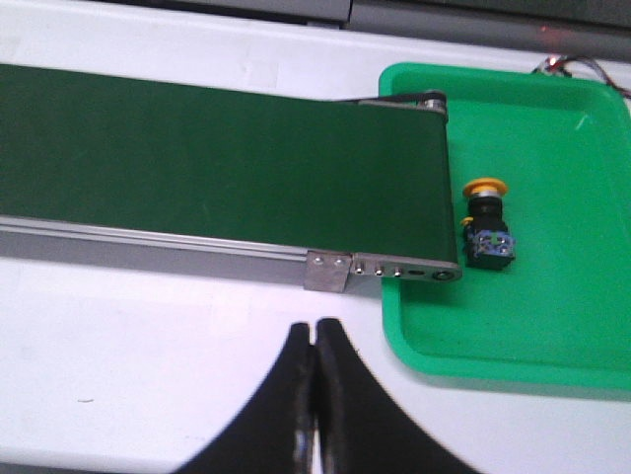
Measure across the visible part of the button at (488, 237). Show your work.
Real size ≈ 8.1 cm
Edge pixels: (482, 178), (492, 270)
Apparent size = √((492 - 482)² + (270 - 178)²) = 93 px
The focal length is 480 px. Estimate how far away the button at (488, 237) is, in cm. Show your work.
Depth = focal length × real size / apparent size = 480 × 8.1 / 93 = 41.8 cm
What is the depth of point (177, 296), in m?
0.389
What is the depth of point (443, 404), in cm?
36.3
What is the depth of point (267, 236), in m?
0.348
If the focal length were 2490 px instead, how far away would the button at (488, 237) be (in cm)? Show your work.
Depth = focal length × real size / apparent size = 2490 × 8.1 / 93 = 216.9 cm
